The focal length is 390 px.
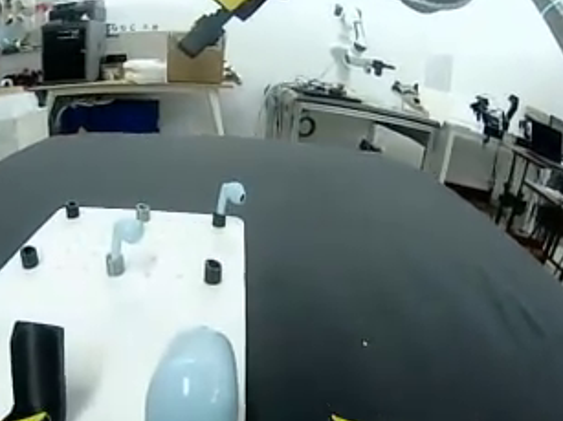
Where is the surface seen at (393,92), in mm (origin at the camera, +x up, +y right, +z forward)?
(834, 801, 2550)

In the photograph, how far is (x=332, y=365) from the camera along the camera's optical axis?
0.615ft

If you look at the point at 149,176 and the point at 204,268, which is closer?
the point at 204,268

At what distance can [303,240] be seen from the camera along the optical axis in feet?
1.048

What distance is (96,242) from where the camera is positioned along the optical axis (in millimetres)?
252

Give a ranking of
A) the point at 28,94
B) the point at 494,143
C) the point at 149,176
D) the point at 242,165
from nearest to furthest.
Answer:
the point at 149,176
the point at 242,165
the point at 28,94
the point at 494,143

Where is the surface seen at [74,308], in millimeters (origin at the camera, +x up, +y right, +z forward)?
(-51, -110, 181)

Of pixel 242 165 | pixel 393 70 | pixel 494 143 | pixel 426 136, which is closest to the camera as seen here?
pixel 242 165

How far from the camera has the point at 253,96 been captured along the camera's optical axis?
2.965 metres

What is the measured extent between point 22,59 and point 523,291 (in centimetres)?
349.6

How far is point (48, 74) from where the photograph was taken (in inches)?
89.07

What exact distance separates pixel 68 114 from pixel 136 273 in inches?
105.52

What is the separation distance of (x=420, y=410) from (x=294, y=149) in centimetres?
51.9

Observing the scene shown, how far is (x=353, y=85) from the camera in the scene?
8.997ft

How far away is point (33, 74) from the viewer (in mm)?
2524

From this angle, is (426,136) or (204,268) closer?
(204,268)

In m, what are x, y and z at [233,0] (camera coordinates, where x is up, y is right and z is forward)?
(0.149, -0.025, 0.244)

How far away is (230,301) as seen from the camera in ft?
0.704

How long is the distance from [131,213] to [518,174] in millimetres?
3655

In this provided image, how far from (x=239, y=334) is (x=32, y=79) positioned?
321.5 centimetres

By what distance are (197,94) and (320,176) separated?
2.643m

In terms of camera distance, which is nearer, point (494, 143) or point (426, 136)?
point (426, 136)

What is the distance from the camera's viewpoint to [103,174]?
1.366 ft
